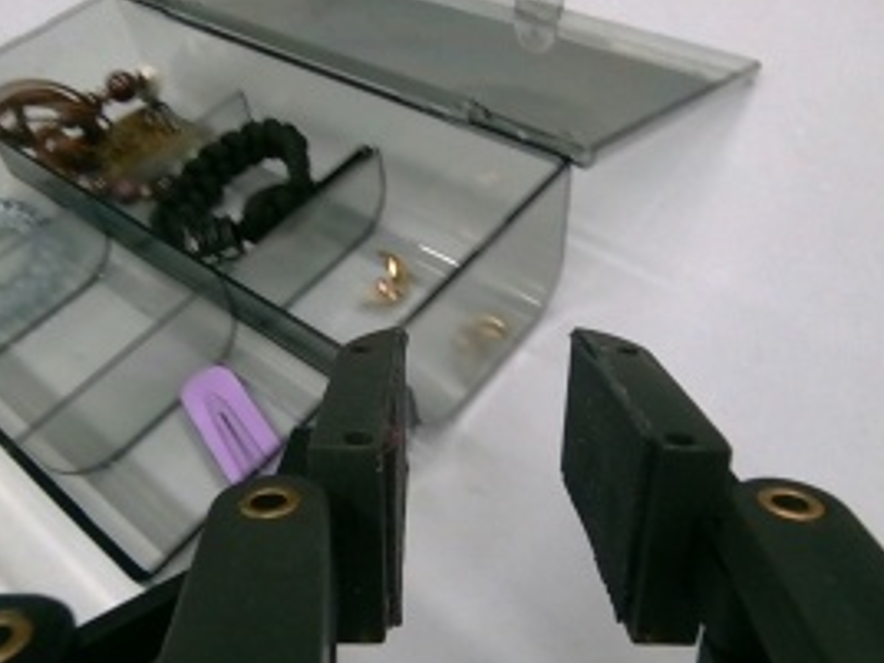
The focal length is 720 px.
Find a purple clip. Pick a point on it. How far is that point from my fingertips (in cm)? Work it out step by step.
Where the fingertips would meet: at (484, 407), depth: about 11.2 cm
Purple clip: at (235, 433), depth: about 17.3 cm
Forward = object depth - fingertip depth = 17.3 - 11.2 = 6.1 cm
Right of the fingertips: about -5.5 cm
Down from the fingertips: about 1.0 cm
Total distance = sqrt(forward^2 + right^2 + down^2) = sqrt(6.1^2 + (-5.5)^2 + 1.0^2) = 8.3 cm
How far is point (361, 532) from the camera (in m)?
0.073
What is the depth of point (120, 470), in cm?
17.5
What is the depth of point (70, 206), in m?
0.218
